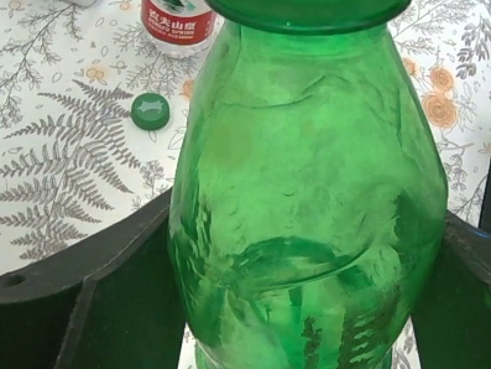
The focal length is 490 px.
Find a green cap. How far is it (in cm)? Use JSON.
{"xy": [149, 105], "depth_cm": 38.9}
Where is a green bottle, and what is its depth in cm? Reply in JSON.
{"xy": [311, 191], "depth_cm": 7.8}
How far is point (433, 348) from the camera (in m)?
0.108
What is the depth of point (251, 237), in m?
0.081
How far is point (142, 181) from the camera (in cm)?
37.1
